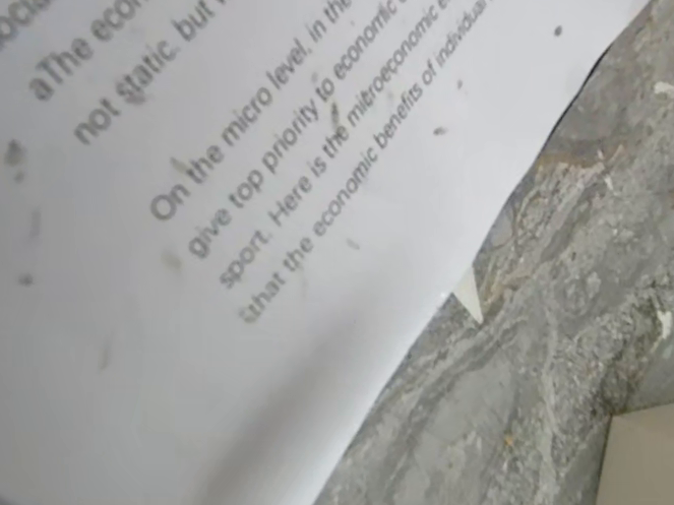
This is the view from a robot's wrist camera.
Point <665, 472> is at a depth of 7 inches.
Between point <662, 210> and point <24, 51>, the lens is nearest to point <24, 51>.
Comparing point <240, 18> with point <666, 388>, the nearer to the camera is point <240, 18>.
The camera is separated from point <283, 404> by 4 inches.
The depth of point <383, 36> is 4 inches.
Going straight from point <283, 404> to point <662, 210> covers 5 inches.
